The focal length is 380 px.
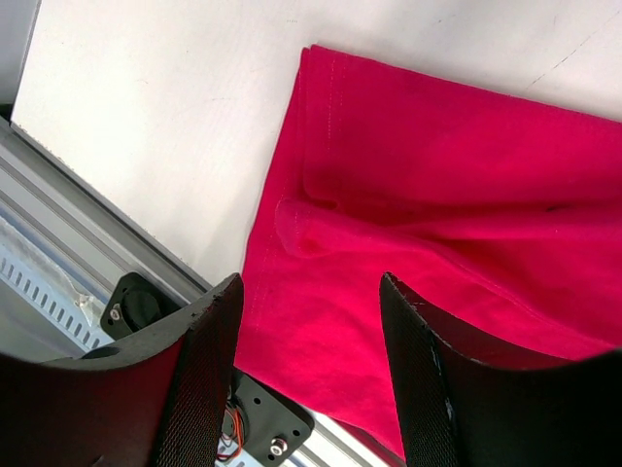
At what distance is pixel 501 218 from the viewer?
21.2 cm

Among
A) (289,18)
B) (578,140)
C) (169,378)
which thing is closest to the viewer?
(169,378)

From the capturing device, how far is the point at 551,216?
0.205 meters

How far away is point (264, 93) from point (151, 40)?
9.2 cm

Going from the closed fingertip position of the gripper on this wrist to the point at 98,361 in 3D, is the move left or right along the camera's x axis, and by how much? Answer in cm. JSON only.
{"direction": "left", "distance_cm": 3.7}

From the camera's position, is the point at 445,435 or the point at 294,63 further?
the point at 294,63

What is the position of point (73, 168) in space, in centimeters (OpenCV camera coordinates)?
(-20.5, -5.5, 30.9)

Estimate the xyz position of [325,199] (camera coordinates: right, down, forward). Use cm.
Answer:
(0.3, -2.2, 23.7)

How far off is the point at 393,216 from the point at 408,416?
0.475ft

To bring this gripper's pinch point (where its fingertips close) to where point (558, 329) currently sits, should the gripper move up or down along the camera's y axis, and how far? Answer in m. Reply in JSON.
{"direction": "down", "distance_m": 0.038}

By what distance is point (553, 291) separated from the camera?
21.9cm

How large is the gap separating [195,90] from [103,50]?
0.268ft

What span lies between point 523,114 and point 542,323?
0.123 meters

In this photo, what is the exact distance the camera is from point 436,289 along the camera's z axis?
0.240 meters

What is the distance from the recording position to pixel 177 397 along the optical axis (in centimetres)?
7.8

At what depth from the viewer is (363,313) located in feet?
0.865

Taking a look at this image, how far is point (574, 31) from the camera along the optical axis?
19.0 centimetres

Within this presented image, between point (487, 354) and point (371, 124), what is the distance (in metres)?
0.178

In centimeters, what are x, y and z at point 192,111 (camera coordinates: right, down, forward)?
(-8.9, -8.6, 26.2)

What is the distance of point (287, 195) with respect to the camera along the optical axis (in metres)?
0.252

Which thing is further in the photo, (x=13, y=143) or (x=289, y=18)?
(x=13, y=143)

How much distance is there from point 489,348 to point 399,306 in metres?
0.040

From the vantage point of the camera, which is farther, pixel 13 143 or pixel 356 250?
pixel 13 143

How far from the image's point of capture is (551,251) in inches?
8.42

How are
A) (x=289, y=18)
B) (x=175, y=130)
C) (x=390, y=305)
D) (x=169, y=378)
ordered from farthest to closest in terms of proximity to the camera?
(x=175, y=130) > (x=289, y=18) > (x=390, y=305) > (x=169, y=378)

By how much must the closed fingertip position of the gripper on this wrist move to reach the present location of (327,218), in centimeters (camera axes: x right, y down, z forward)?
(0.6, -2.7, 6.7)

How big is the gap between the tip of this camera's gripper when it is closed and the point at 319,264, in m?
0.115
